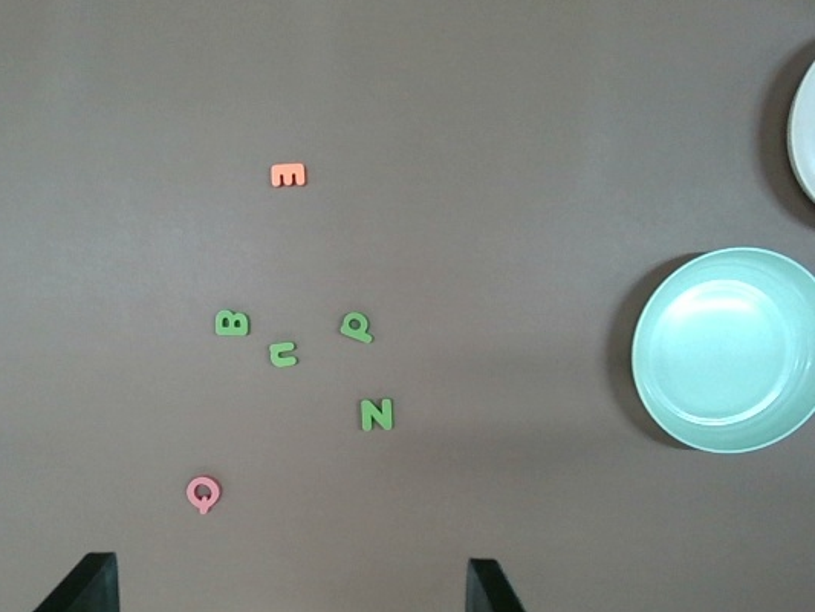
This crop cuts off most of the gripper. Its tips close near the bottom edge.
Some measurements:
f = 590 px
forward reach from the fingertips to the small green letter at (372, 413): 0.432 meters
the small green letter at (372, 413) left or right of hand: right
